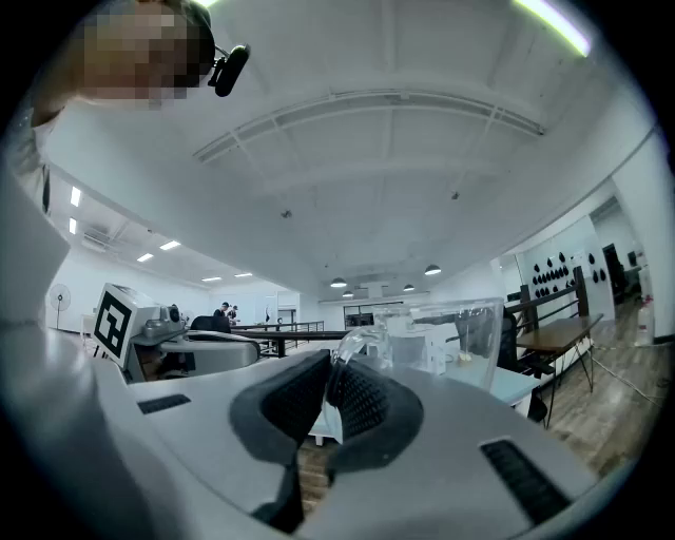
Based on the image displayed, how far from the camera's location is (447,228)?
405.9 cm

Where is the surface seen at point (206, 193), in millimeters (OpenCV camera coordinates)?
(-1988, -1164, 1894)

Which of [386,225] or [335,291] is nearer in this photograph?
[386,225]

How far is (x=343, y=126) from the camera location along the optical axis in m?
1.779

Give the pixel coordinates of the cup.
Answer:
(452, 339)

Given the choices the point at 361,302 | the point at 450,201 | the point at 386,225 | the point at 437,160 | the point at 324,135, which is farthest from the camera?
the point at 361,302

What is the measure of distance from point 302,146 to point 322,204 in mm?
1357

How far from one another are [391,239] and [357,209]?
1784mm

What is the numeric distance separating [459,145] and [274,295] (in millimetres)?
6602

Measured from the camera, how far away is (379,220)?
12.825 ft

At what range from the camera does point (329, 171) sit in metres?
2.551

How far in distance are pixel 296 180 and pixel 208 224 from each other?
5.536 ft

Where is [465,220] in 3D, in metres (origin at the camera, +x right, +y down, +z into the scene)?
(3.579, -1.354, 3.611)

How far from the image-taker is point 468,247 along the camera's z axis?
379.0 centimetres

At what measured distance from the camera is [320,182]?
276.9 centimetres

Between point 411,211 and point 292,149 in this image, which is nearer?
point 292,149

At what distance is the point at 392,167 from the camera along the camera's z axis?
2.438m

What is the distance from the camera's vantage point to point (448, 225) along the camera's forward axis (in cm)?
392.5
